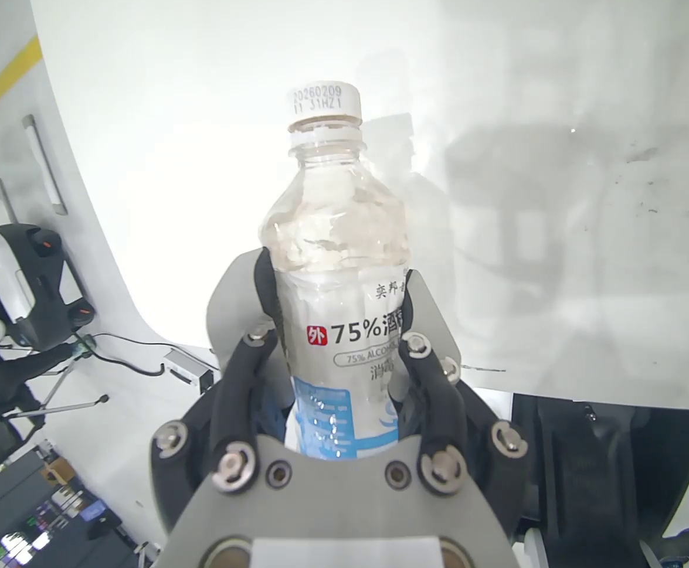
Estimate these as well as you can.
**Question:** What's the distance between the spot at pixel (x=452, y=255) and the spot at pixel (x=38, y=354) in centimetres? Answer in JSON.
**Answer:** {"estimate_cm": 230.4}

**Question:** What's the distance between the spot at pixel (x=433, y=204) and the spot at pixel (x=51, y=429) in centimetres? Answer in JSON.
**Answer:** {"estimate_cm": 465.1}

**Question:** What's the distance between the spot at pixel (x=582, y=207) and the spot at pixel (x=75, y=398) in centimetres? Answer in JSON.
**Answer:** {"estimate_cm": 334.3}

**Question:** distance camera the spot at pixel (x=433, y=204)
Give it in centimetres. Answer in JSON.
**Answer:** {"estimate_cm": 16.1}

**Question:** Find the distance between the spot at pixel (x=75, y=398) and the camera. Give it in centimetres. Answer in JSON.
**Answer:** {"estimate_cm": 223.1}

